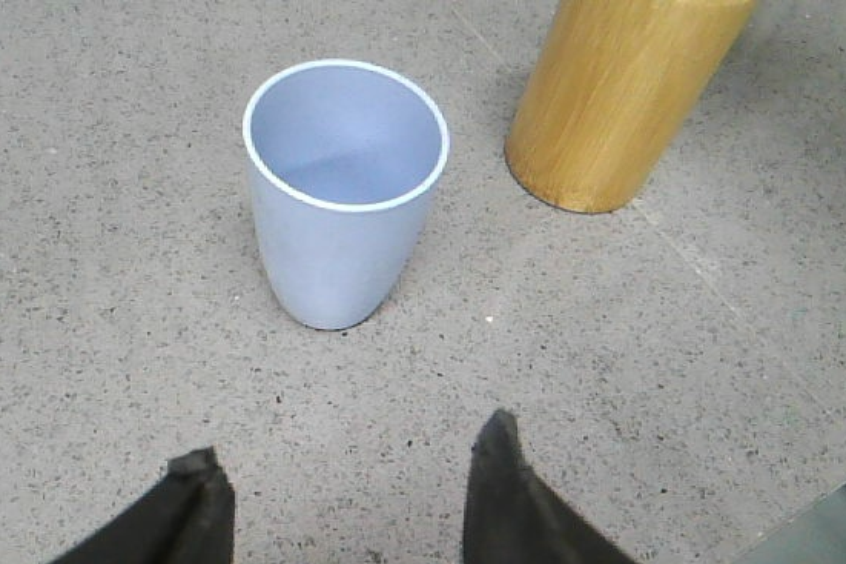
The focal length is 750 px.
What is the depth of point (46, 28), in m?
0.451
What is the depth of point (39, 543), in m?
0.297
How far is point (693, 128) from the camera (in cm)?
46.8
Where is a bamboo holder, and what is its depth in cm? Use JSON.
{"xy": [625, 68], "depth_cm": 34.1}
